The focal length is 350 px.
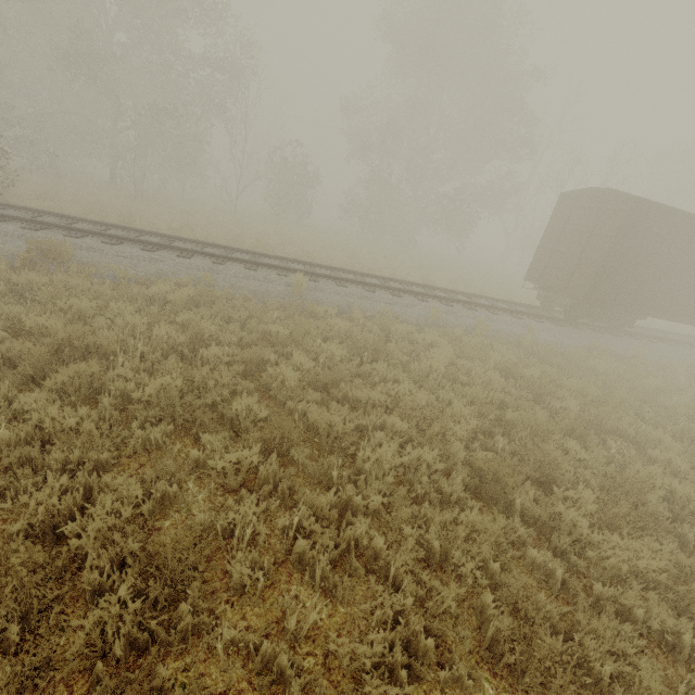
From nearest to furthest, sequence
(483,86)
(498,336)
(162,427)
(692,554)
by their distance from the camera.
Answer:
(162,427) → (692,554) → (498,336) → (483,86)

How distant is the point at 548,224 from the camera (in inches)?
576

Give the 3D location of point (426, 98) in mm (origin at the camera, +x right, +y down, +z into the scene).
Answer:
(5558, -17594, 24531)

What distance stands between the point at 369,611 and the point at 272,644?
1.04 m

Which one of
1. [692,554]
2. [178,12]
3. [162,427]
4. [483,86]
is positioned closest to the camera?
[162,427]

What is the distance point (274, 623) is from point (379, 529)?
1.54m

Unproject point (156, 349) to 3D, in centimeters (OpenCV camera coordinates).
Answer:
(-348, 3, 635)

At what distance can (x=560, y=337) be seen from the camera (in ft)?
42.1

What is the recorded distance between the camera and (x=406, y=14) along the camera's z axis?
80.0 feet

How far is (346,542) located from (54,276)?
326 inches

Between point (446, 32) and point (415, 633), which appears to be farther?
point (446, 32)

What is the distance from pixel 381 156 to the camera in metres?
25.5

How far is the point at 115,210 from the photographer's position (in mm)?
15555

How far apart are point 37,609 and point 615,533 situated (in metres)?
5.66

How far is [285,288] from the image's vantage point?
34.6 ft

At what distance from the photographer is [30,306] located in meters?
6.78

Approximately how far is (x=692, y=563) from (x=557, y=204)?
543 inches

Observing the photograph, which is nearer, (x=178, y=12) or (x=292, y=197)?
(x=178, y=12)

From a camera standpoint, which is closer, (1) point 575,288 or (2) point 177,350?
(2) point 177,350

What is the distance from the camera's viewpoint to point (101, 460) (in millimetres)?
3969

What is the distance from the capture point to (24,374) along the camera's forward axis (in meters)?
4.85

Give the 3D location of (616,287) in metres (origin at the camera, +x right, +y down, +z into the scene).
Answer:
(9.77, -2.19, 12.63)

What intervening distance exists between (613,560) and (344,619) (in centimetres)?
296
